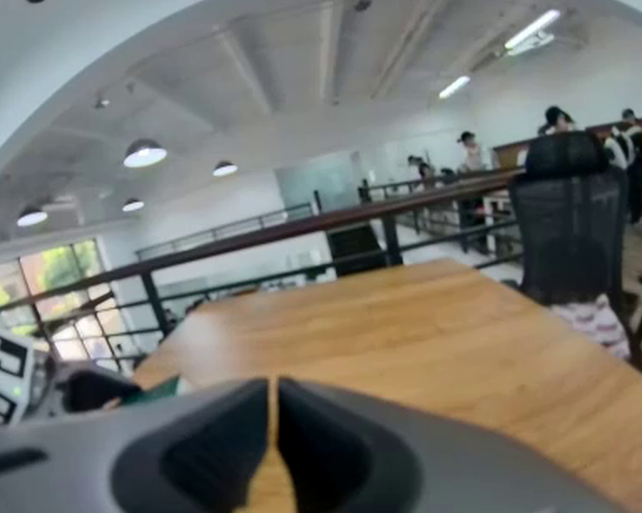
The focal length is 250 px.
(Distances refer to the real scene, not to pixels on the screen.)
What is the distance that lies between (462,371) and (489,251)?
8.902ft

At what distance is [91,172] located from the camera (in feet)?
14.177

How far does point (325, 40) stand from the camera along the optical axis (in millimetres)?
3409

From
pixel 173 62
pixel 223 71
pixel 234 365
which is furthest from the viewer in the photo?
pixel 223 71

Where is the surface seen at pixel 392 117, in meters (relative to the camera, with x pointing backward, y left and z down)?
(-5.975, -1.894, -3.492)

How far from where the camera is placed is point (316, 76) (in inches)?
185.41

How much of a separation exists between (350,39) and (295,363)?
492.1 cm

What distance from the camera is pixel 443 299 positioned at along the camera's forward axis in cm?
62.8

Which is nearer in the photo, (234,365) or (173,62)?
(234,365)

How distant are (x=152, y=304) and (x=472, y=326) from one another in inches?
55.20

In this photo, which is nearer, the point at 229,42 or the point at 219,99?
the point at 229,42

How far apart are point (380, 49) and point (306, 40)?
145.8 centimetres

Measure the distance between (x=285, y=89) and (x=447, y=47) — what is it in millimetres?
3425

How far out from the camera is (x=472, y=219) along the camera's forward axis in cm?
277.4

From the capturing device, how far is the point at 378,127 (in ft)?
19.864

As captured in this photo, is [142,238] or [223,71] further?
[142,238]

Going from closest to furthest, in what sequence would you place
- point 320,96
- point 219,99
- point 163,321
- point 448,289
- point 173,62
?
point 448,289 < point 163,321 < point 173,62 < point 219,99 < point 320,96

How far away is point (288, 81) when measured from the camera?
461.6 centimetres

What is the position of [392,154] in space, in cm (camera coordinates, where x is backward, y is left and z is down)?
(-620.7, -185.9, -257.3)

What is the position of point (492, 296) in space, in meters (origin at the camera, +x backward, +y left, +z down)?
(-0.583, -0.428, 0.098)

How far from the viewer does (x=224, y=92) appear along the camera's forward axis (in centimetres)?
421.3

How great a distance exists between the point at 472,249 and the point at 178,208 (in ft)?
22.028

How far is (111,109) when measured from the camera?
9.621 ft
